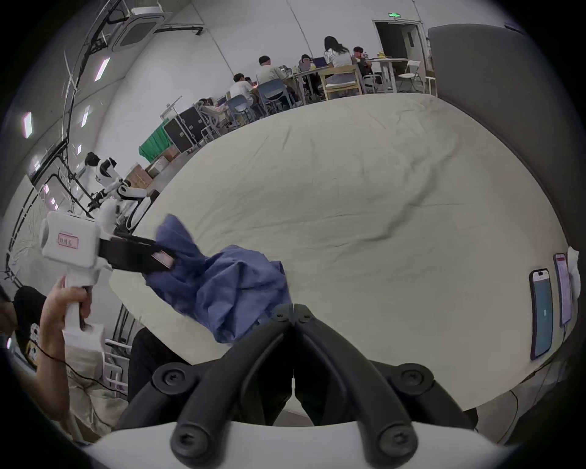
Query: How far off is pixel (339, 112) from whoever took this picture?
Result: I'd say 71.2 cm.
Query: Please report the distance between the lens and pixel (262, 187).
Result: Depth: 49.0 cm.
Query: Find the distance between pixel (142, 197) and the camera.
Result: About 193.0 cm.
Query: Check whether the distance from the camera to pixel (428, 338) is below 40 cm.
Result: Yes
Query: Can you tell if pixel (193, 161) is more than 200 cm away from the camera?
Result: No
